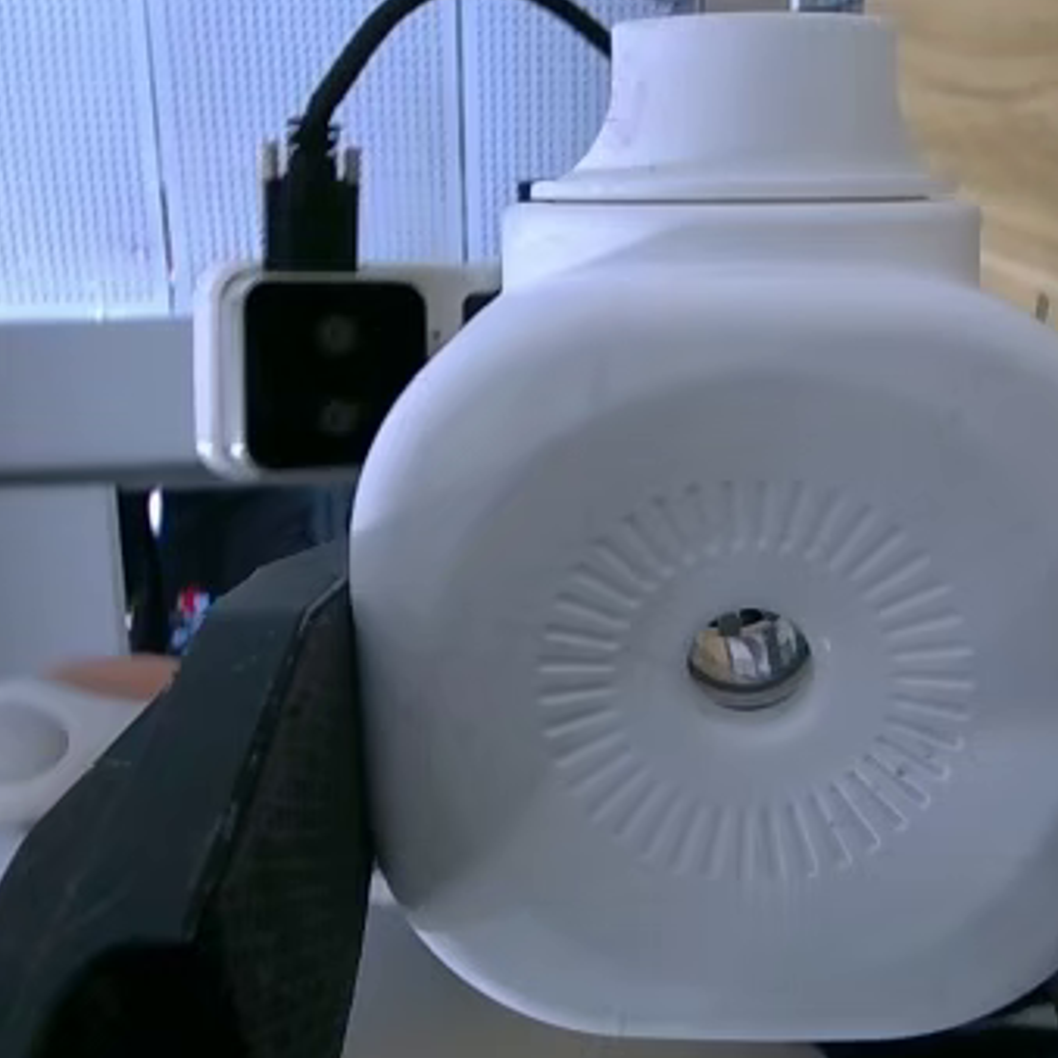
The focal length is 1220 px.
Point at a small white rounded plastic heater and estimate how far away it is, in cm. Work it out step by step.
Pixel: (759, 541)
Opposite edges: (758, 17), (758, 1037)
Size in the image = 1037 - 17 = 1020 px
Physical size ~ 7.3 cm
Distance from the camera = focal length * physical size / size in the image = 1220 * 7.3 / 1020 = 8.7 cm
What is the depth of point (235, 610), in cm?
8.2
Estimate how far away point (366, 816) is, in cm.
8.8
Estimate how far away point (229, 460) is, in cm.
24.8
